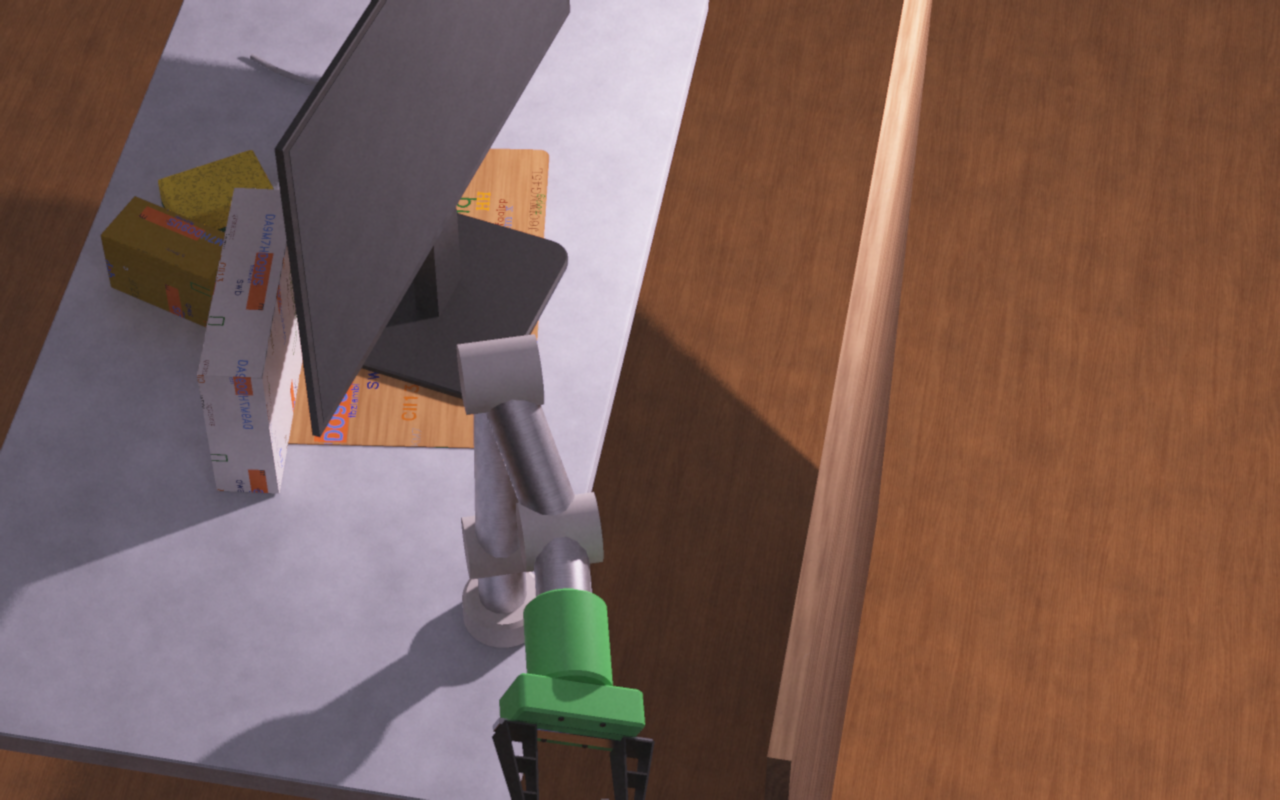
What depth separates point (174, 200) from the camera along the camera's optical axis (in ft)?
9.846

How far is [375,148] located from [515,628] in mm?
449

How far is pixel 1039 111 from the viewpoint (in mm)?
4425

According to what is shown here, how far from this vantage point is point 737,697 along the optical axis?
12.334 feet

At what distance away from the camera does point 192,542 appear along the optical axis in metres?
2.772

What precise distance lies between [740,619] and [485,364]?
158.1 centimetres

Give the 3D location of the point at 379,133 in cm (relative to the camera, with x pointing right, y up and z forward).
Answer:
(-22.7, 23.2, 258.9)

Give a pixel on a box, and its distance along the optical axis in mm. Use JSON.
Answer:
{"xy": [163, 259], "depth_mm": 2891}

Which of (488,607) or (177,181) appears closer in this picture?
(488,607)

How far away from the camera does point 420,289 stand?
2.912 meters

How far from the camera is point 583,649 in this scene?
225.9cm

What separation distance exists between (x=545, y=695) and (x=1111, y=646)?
67.69 inches

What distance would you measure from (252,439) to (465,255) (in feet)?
1.161

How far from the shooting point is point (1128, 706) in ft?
12.310

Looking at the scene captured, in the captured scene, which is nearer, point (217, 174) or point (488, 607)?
point (488, 607)

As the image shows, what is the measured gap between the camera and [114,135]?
438.9 cm

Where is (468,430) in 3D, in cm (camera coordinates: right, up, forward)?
(-16.5, -2.9, 285.5)

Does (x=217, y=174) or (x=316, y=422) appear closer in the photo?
(x=316, y=422)
